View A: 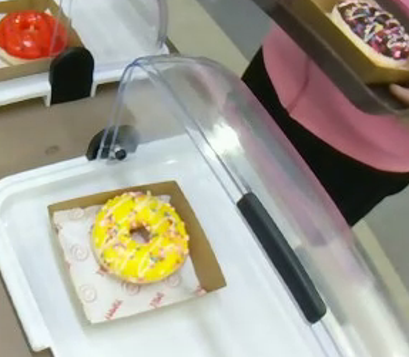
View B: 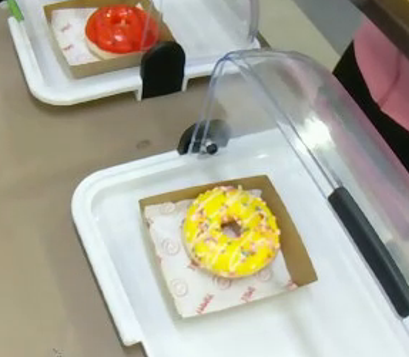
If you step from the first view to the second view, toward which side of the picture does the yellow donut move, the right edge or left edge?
right edge
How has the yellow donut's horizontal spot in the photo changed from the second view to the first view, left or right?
left
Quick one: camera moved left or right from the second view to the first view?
right
